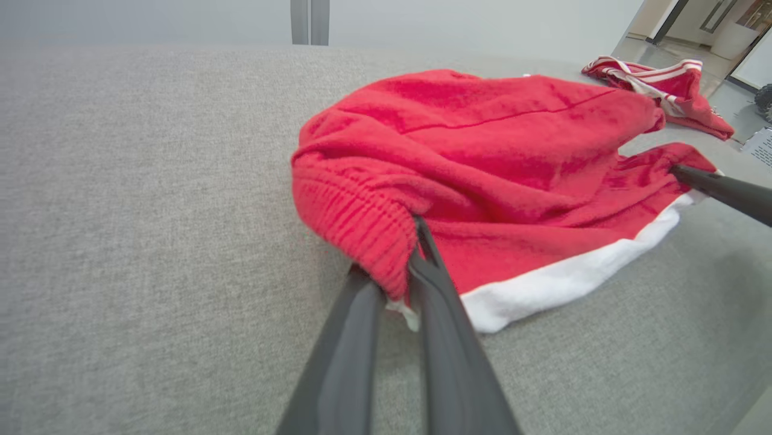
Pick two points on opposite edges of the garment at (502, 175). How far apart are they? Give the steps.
Real size: about 14.0 cm
Endpoints: (493, 331), (508, 79)
Size in pixels = sqrt((508 - 493)^2 + (331 - 79)^2) = 252 px
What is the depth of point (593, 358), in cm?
14.9
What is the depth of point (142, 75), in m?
0.234
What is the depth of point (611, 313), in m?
0.166
